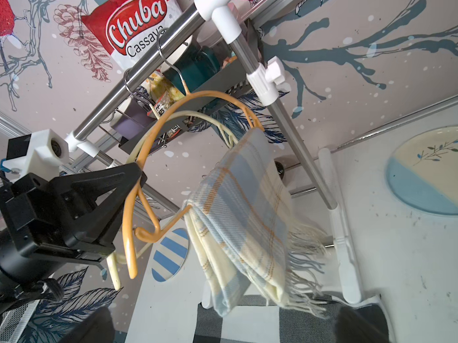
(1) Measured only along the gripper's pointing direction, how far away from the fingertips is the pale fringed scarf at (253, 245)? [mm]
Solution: 171 millimetres
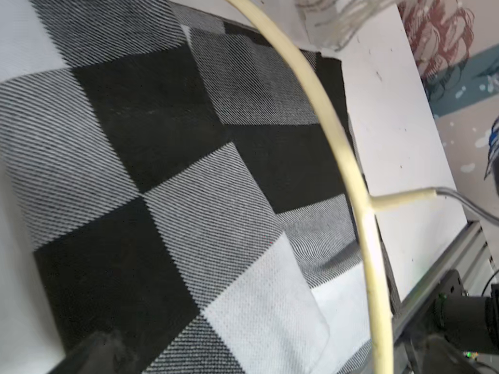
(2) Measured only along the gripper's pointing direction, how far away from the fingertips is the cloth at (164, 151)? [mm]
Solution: 122 millimetres
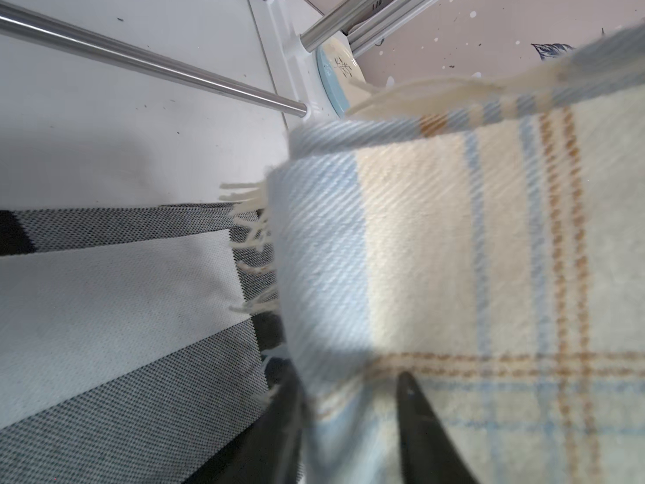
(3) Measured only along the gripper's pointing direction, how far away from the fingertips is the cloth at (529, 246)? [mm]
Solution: 5 millimetres
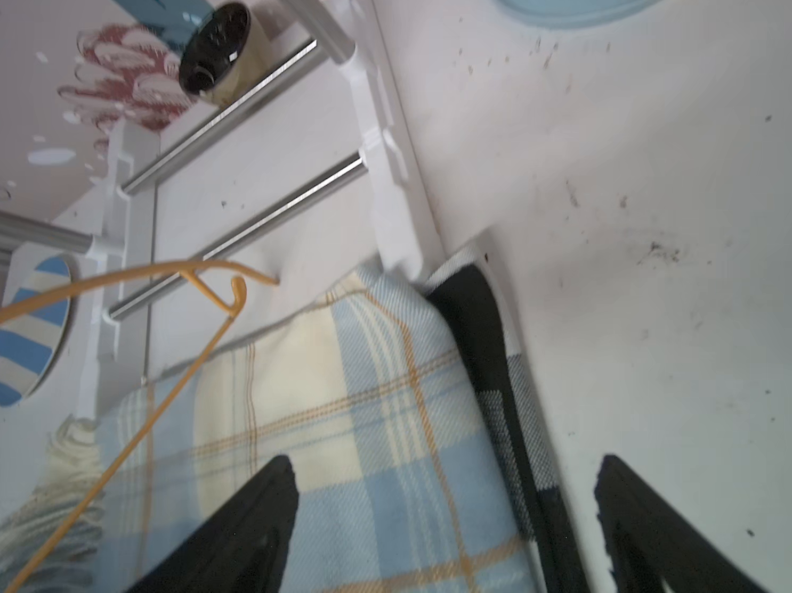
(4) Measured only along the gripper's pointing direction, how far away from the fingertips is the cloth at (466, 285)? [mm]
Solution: 148 millimetres
